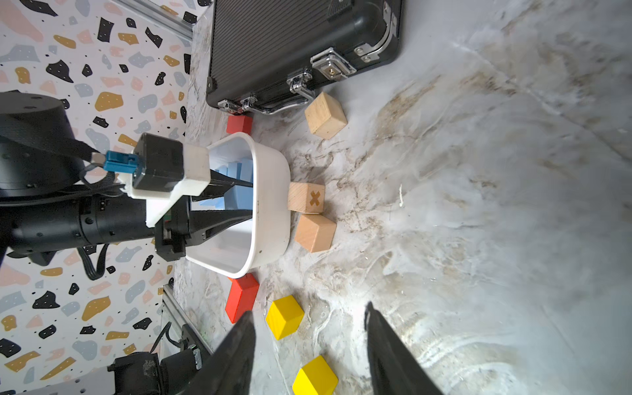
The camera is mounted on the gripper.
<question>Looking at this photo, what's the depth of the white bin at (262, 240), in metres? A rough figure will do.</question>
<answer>0.24</answer>
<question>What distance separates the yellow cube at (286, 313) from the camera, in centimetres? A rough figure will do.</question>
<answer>25</answer>
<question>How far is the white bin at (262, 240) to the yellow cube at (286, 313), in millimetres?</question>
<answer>85</answer>
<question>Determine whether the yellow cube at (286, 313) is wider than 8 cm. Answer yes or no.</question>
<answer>No</answer>
